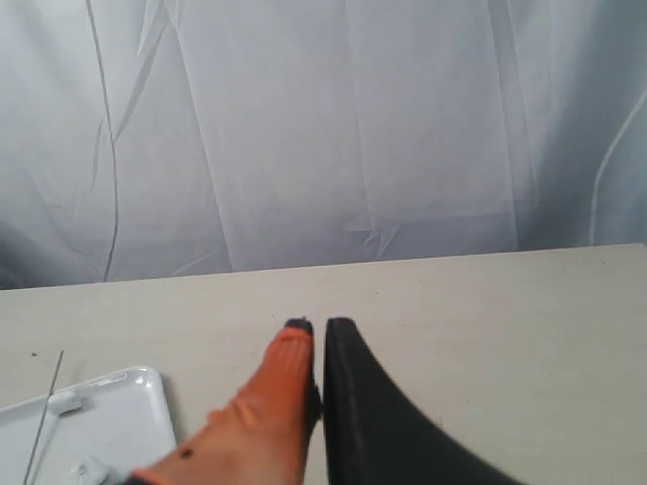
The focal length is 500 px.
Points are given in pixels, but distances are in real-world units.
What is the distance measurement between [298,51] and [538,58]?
1.084ft

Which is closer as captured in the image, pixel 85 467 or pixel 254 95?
pixel 85 467

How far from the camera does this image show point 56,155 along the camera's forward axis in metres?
0.805

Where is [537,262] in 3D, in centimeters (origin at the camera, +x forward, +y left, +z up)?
(64.8, -27.8, -5.3)

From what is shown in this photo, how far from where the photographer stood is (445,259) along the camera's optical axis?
0.685 meters

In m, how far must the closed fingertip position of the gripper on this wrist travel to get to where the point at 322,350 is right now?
0.409

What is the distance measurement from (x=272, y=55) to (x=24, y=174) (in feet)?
1.501

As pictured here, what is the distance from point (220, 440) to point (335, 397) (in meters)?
0.028

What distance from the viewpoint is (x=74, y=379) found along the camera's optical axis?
1.702 ft

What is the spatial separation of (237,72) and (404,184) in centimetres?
30.2

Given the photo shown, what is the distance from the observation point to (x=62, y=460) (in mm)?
410

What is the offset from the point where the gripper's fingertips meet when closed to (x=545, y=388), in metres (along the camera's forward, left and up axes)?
(0.308, -0.191, -0.111)

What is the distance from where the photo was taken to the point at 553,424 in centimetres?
39.0

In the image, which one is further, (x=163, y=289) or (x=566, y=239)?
(x=566, y=239)

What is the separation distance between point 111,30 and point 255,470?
79.2 centimetres

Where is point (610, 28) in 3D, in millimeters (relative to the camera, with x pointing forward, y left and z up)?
(662, -380, 253)

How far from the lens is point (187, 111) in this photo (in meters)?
0.759

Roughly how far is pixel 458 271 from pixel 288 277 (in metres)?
0.227

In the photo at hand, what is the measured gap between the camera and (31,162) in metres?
0.814

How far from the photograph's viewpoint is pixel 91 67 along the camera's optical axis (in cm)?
74.9

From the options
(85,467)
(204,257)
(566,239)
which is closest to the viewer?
(85,467)

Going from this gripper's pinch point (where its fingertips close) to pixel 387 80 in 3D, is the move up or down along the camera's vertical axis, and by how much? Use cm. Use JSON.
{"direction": "up", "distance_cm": 23.4}

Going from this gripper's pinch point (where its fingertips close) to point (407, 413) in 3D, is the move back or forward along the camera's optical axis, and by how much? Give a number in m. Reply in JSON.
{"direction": "back", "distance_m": 0.043}

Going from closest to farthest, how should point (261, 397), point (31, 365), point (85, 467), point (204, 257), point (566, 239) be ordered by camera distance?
point (261, 397) → point (85, 467) → point (31, 365) → point (566, 239) → point (204, 257)

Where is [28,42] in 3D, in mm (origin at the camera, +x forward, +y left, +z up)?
(745, 434, 264)

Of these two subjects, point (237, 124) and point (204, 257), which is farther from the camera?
point (204, 257)

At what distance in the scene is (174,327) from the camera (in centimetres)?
59.4
